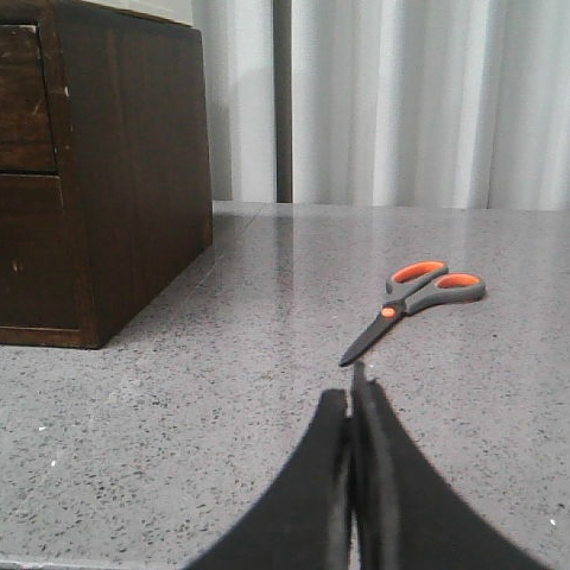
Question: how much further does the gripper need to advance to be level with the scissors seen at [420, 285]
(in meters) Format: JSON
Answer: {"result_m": 0.36}

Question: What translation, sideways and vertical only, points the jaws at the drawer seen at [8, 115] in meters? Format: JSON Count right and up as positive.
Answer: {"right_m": -0.19, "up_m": 0.04}

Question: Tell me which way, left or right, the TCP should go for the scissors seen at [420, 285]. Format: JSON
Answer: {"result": "right"}

